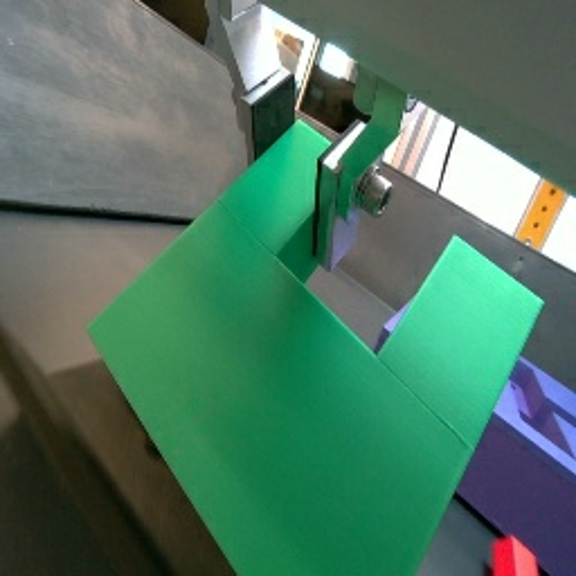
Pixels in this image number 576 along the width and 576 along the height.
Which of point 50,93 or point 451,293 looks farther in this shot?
point 50,93

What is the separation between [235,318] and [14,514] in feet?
0.293

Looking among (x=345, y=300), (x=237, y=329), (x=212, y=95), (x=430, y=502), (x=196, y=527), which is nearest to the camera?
(x=430, y=502)

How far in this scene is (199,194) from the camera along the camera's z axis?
16.74 inches

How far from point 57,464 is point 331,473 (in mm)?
109

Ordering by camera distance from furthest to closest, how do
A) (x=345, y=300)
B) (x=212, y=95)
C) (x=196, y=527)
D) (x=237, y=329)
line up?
1. (x=212, y=95)
2. (x=345, y=300)
3. (x=196, y=527)
4. (x=237, y=329)

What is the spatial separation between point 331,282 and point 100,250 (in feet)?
1.031

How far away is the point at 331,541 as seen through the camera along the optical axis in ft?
0.267

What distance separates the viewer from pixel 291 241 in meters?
0.121

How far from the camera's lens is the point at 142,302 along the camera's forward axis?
0.111m

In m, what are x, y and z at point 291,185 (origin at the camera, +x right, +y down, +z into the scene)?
(0.004, -0.028, 0.129)

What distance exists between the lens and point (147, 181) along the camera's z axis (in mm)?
360

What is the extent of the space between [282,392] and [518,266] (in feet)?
1.637

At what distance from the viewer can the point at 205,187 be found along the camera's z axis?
44.0cm

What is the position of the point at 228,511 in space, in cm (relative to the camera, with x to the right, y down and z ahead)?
(-1.3, 4.1, 8.5)

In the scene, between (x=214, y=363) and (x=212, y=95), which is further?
(x=212, y=95)

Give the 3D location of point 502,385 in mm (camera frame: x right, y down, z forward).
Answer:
(60, 20, 94)

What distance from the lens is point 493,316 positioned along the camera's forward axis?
4.07 inches

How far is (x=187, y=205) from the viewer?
0.405 metres

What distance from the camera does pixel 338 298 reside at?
460 millimetres

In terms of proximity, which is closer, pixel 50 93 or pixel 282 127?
pixel 282 127

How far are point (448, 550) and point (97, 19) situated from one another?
0.451 metres

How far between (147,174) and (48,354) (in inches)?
8.76
